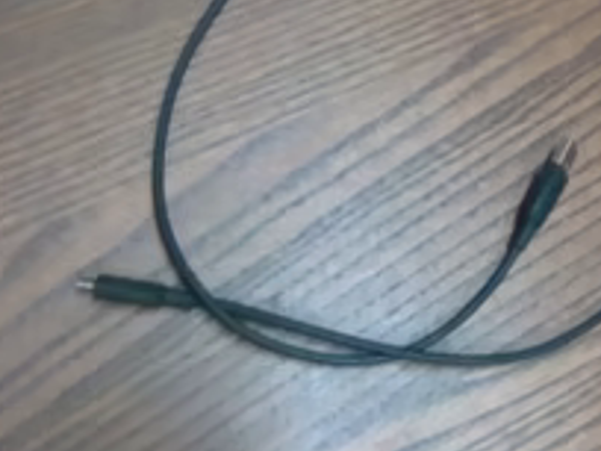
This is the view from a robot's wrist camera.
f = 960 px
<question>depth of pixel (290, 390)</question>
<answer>As far as I can tell, pixel (290, 390) is 35.8 centimeters from the camera.</answer>
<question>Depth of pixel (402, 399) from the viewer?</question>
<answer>Seen from the camera, pixel (402, 399) lies at a depth of 35.9 centimeters.</answer>
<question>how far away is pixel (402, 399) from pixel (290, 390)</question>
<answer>Pixel (402, 399) lies at a distance from pixel (290, 390) of about 4.2 centimeters.</answer>
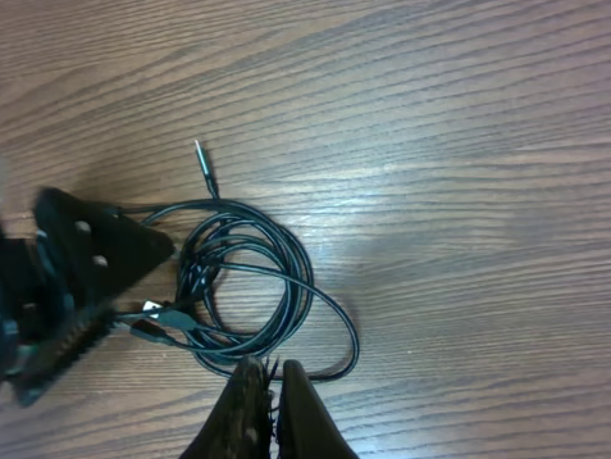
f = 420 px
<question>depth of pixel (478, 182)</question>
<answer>As far as I can tell, pixel (478, 182) is 31.5 centimeters from the camera.</answer>
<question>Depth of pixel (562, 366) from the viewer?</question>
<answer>Seen from the camera, pixel (562, 366) lies at a depth of 30.8 centimeters.</answer>
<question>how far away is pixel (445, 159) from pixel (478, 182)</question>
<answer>Pixel (445, 159) lies at a distance from pixel (478, 182) of about 2.9 centimeters.</answer>
